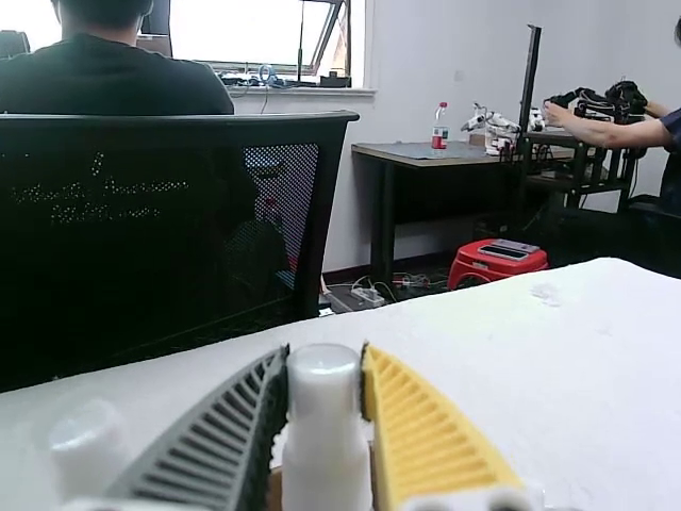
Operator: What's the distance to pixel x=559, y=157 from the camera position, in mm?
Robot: 1985
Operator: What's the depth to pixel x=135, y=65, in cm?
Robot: 71.2
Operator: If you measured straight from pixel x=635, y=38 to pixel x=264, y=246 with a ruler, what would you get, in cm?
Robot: 272.1
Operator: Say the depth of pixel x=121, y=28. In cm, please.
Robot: 74.2
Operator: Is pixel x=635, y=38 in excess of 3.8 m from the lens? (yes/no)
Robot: no
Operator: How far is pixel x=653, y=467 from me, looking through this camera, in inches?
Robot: 11.8
